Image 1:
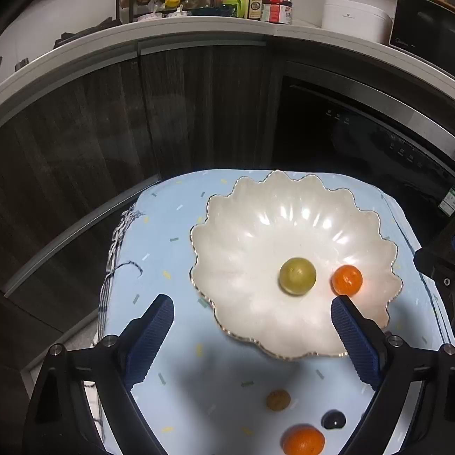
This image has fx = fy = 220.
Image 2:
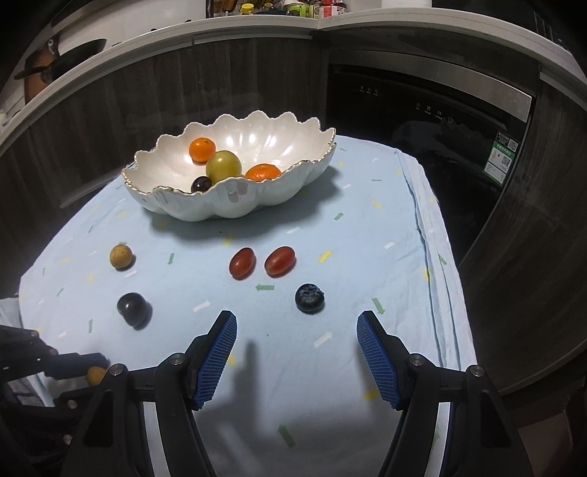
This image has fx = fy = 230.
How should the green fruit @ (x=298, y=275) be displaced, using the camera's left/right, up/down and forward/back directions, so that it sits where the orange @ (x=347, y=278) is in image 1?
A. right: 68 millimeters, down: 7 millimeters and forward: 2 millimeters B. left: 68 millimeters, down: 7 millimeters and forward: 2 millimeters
A
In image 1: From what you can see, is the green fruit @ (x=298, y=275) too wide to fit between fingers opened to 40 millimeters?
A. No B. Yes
B
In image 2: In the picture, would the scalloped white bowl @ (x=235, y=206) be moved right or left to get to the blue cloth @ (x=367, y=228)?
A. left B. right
B
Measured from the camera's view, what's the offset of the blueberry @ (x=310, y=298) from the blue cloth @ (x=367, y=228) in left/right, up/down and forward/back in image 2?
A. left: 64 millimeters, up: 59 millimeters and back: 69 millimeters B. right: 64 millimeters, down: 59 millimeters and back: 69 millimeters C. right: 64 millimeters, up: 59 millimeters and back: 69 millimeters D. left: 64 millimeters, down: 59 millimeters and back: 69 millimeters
D
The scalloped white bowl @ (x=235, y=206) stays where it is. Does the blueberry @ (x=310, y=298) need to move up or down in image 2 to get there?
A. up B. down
A
